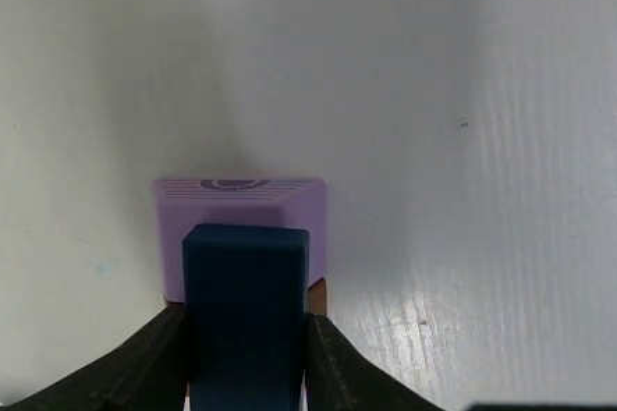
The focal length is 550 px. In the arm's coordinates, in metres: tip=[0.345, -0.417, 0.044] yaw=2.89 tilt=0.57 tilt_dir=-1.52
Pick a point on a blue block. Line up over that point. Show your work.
Blue block: pixel (245, 335)
Spot straight below the gripper: (245, 323)
Gap right in the picture ~ 0.003 m
Gap up in the picture ~ 0.003 m
Picture right, in the arm's axes = (cos(yaw), sin(yaw)) = (cos(2.89), sin(2.89)) = (-0.969, 0.249)
Picture up, in the arm's axes = (-sin(yaw), cos(yaw)) = (-0.249, -0.969)
Move = gap right * picture right + gap up * picture up = 0.003 * (-0.969, 0.249) + 0.003 * (-0.249, -0.969) = (-0.004, -0.002) m
Target = tip + move = (0.345, -0.417) + (-0.004, -0.002) = (0.341, -0.419) m
Distance to move = sqrt((-0.004)**2 + (-0.002)**2) = 0.004 m
Lined up before the move (within 0.02 m)? 0.004 < 0.02, so yes
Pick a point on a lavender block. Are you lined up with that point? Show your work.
Lavender block: pixel (240, 209)
Spot straight below the gripper: (245, 323)
Gap right in the picture ~ -0.002 m
Gap up in the picture ~ 0.032 m
Picture right, in the arm's axes = (cos(yaw), sin(yaw)) = (cos(2.89), sin(2.89)) = (-0.969, 0.249)
Picture up, in the arm's axes = (-sin(yaw), cos(yaw)) = (-0.249, -0.969)
Move = gap right * picture right + gap up * picture up = -0.002 * (-0.969, 0.249) + 0.032 * (-0.249, -0.969) = (-0.006, -0.032) m
Target = tip + move = (0.345, -0.417) + (-0.006, -0.032) = (0.339, -0.449) m
Distance to move = sqrt((-0.006)**2 + (-0.032)**2) = 0.033 m
Lined up (within 0.02 m)? 0.033 >= 0.02, so no
